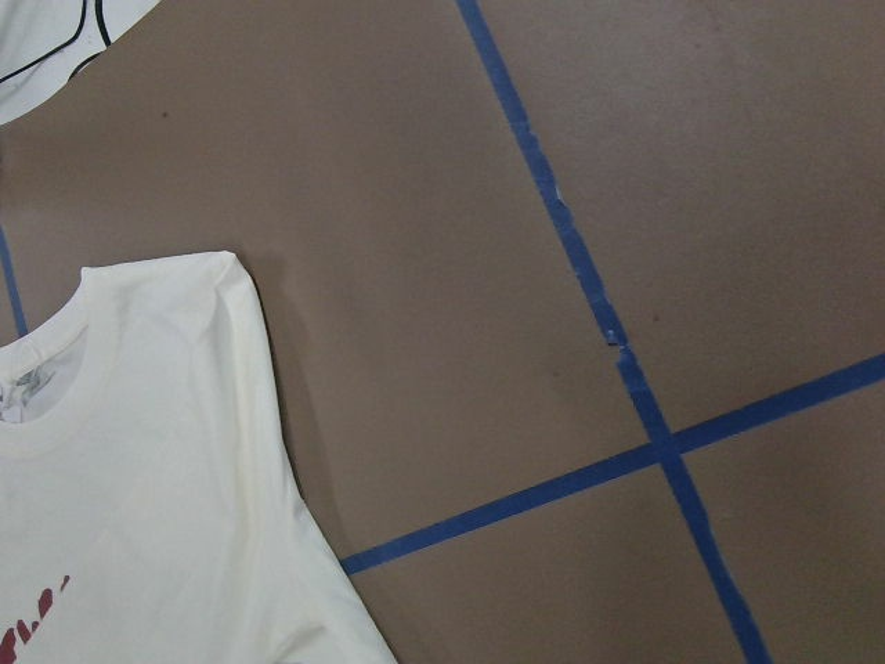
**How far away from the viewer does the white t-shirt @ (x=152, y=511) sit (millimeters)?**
420 mm

